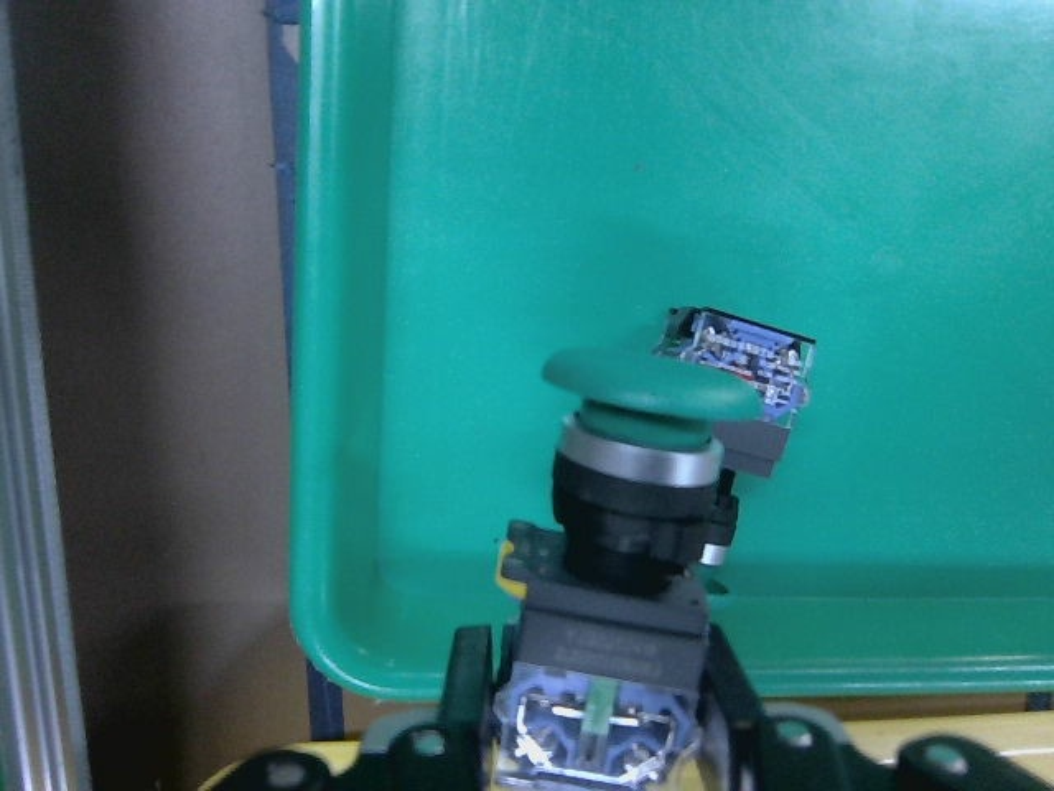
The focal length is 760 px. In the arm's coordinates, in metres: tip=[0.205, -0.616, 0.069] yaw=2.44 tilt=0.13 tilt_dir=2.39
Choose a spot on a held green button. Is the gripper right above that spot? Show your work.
Held green button: pixel (633, 493)
Spot straight below the gripper: (588, 676)
Gap right in the picture ≈ 0.003 m
Gap up in the picture ≈ 0.044 m
Picture right, in the arm's axes = (cos(yaw), sin(yaw)) = (cos(2.44), sin(2.44)) = (-0.764, 0.645)
Picture up, in the arm's axes = (-sin(yaw), cos(yaw)) = (-0.645, -0.764)
Move = gap right * picture right + gap up * picture up = 0.003 * (-0.764, 0.645) + 0.044 * (-0.645, -0.764) = (-0.031, -0.032) m
New position = tip + move = (0.205, -0.616) + (-0.031, -0.032) = (0.174, -0.648) m
Length of the move = sqrt((-0.031)^2 + (-0.032)^2) = 0.045 m
Lined up (within 0.02 m)? 0.045 >= 0.02, so no
